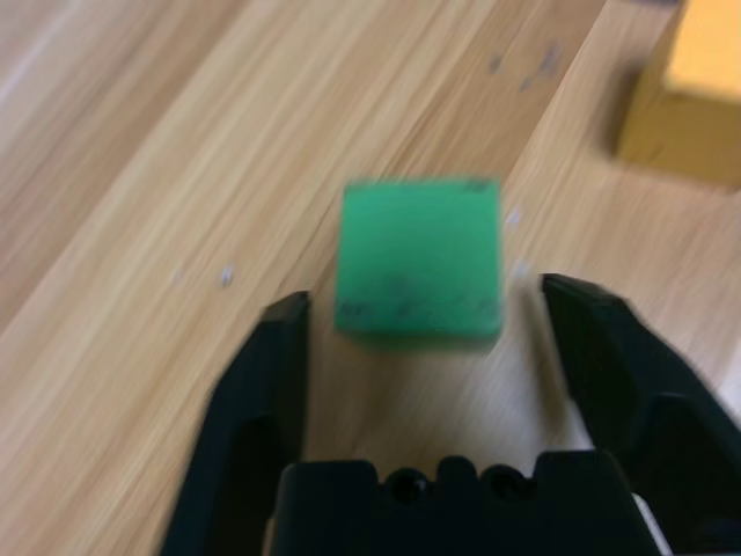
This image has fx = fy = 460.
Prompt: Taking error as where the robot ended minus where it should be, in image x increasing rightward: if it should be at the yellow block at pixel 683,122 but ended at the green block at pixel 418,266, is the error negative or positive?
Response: negative

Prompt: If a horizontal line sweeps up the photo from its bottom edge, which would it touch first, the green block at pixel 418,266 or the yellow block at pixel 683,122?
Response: the green block

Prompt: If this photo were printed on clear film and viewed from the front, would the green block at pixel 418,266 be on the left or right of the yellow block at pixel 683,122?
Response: left

